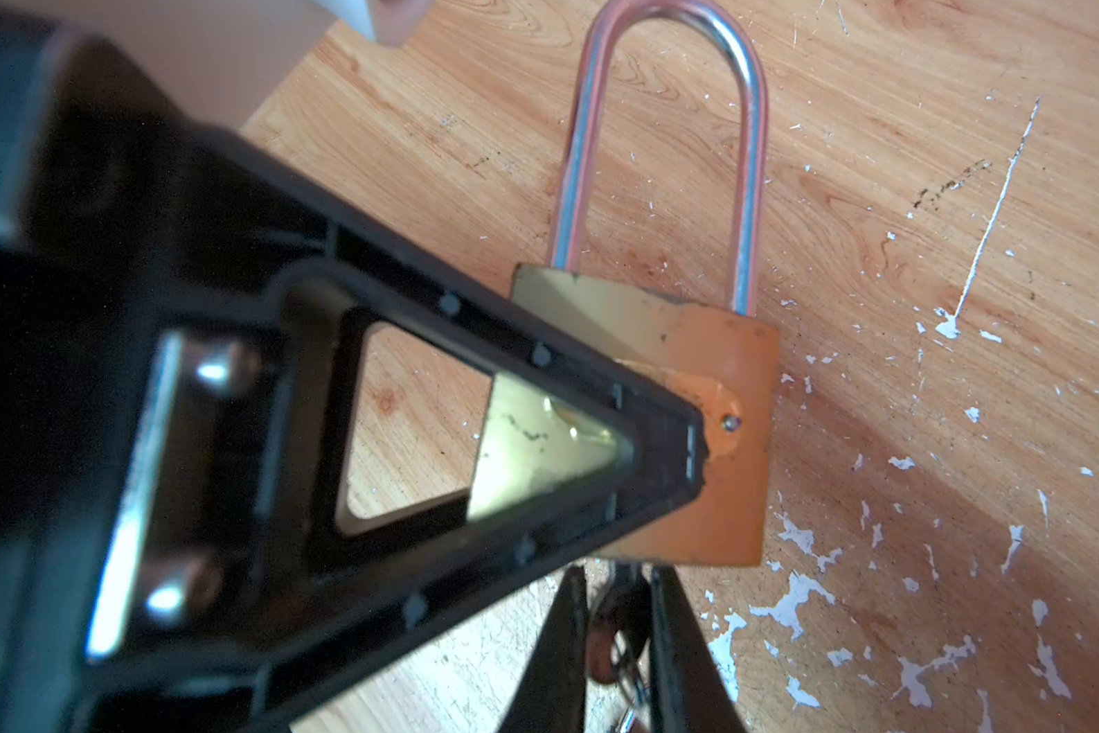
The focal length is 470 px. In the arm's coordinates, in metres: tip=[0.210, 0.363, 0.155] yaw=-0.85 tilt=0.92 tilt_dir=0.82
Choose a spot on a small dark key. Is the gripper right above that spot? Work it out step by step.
Small dark key: at (606, 643)
Going straight down, the gripper lands at: (613, 587)
Error right in the image ≈ 0.000 m
Error up in the image ≈ -0.008 m
Image right, in the arm's axes = (cos(yaw), sin(yaw)) = (cos(-0.85), sin(-0.85)) = (0.660, -0.751)
Image up, in the arm's axes = (-sin(yaw), cos(yaw)) = (0.751, 0.660)
Move = error right × image right + error up × image up = 0.000 × (0.660, -0.751) + (-0.008) × (0.751, 0.660) = (-0.006, -0.005) m
Goal = tip + move = (0.210, 0.363) + (-0.006, -0.005) = (0.204, 0.358) m
Distance to move = √((-0.006)² + (-0.005)²) = 0.008 m
Lined up (within 0.02 m)? 0.008 < 0.02, so yes
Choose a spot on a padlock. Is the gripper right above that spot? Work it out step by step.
Padlock: at (719, 425)
Going straight down, the gripper lands at: (613, 587)
Error right in the image ≈ 0.022 m
Error up in the image ≈ 0.026 m
Image right, in the arm's axes = (cos(yaw), sin(yaw)) = (cos(-0.85), sin(-0.85)) = (0.660, -0.751)
Image up, in the arm's axes = (-sin(yaw), cos(yaw)) = (0.751, 0.660)
Move = error right × image right + error up × image up = 0.022 × (0.660, -0.751) + 0.026 × (0.751, 0.660) = (0.034, 0.001) m
Goal = tip + move = (0.210, 0.363) + (0.034, 0.001) = (0.244, 0.364) m
Distance to move = √(0.034² + 0.001²) = 0.034 m
Lined up (within 0.02 m)? 0.034 ≥ 0.02, so no
